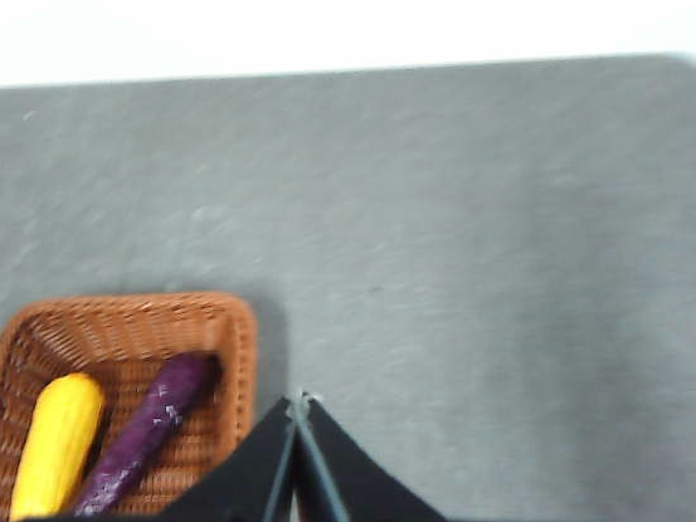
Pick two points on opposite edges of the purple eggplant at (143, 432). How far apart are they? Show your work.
True size ≈ 2.9 cm
Opposite edges: (129, 422), (162, 447)
Apparent size = √((162 − 129)² + (447 − 422)²) = 41 px
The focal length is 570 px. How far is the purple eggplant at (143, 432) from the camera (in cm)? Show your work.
Distance = focal length × true size ÷ apparent size = 570 × 2.9 ÷ 41 = 40.3 cm
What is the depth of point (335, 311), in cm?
50.3
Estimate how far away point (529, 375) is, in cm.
46.5
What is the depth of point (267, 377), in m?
0.474
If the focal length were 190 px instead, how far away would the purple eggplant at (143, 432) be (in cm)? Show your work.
Distance = focal length × true size ÷ apparent size = 190 × 2.9 ÷ 41 = 13.4 cm
